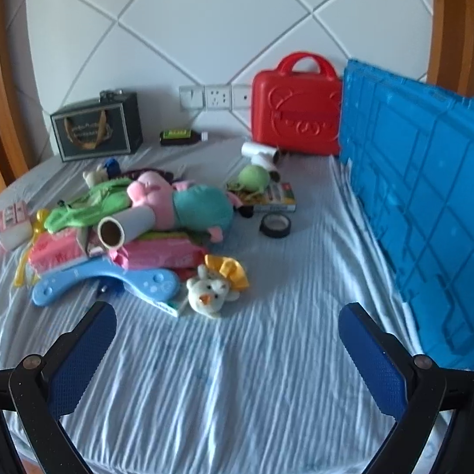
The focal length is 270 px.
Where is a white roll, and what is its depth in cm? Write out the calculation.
Pixel: (117, 229)
Opposite edges: (121, 211), (132, 240)
Apparent size = √((132 - 121)² + (240 - 211)²) = 31 px
Real size ≈ 4.6 cm
Depth = focal length × real size / apparent size = 270 × 4.6 / 31 = 40.1 cm
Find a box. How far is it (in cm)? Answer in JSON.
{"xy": [102, 127], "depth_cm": 70.6}
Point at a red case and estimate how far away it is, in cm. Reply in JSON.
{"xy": [294, 115], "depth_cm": 65.3}
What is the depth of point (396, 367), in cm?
6.2
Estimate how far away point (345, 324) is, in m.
0.101
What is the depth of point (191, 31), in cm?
64.5
